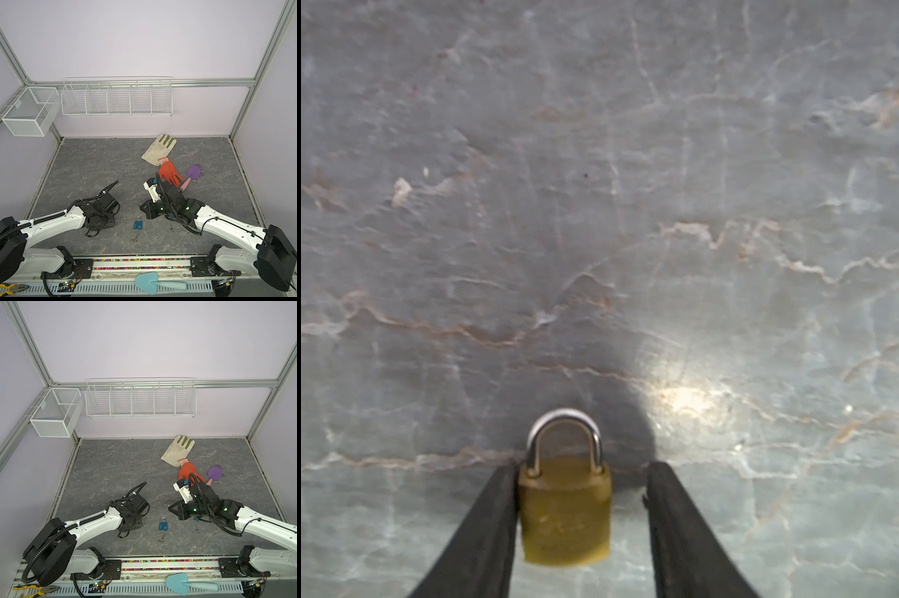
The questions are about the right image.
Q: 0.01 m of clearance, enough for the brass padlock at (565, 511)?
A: Nope
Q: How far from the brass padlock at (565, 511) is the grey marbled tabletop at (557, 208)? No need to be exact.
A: I get 0.07 m.
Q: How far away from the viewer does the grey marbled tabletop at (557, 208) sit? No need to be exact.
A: I'd say 0.08 m.
